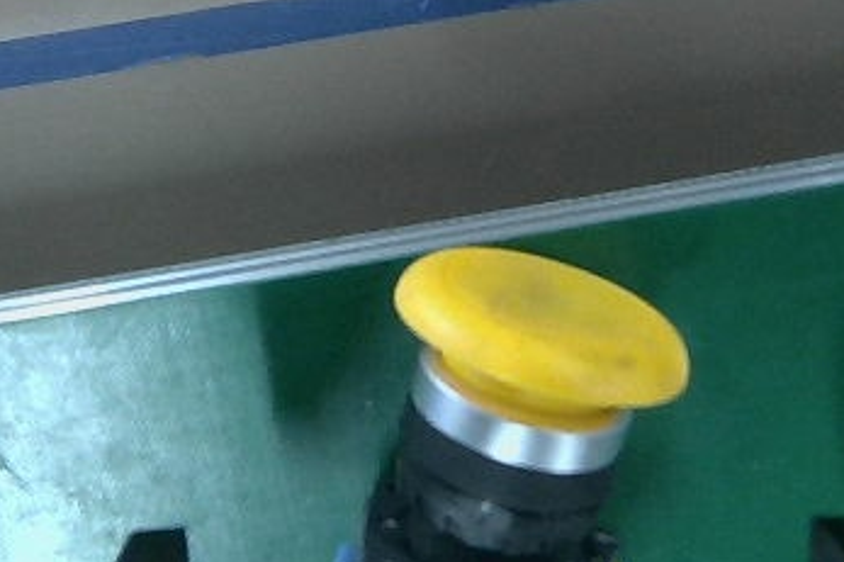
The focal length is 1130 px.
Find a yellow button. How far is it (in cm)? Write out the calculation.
Position in the image: (536, 336)
Endpoints: (394, 292), (682, 389)
Size in the image = sqrt((682 - 394)^2 + (389 - 292)^2) = 304 px
Actual size: about 4.2 cm
Depth = focal length * actual size / size in the image = 1130 * 4.2 / 304 = 15.6 cm
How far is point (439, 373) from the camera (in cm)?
15.9
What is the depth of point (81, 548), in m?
0.18
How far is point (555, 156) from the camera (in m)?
0.24
